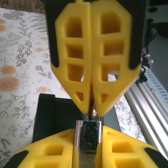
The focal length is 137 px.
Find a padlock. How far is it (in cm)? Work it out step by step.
Location: (89, 151)
Edge pixels: (74, 141), (99, 143)
Size in pixels = sqrt((99 - 74)^2 + (143 - 141)^2) = 25 px
Physical size ≈ 1.3 cm
Distance = focal length * physical size / size in pixels = 137 * 1.3 / 25 = 7.1 cm
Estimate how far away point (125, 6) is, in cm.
6.1
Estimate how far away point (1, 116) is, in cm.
22.8
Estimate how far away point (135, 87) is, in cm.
36.0
